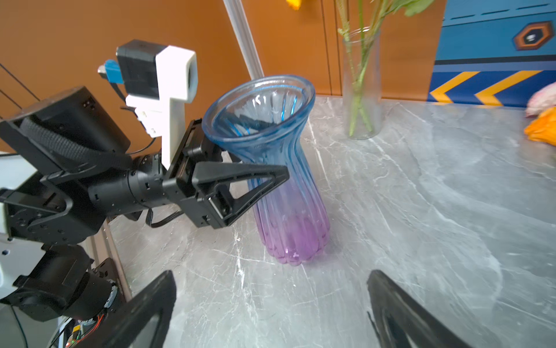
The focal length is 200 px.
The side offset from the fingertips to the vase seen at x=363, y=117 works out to 21 cm right.
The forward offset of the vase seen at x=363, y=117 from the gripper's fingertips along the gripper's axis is 38 cm.
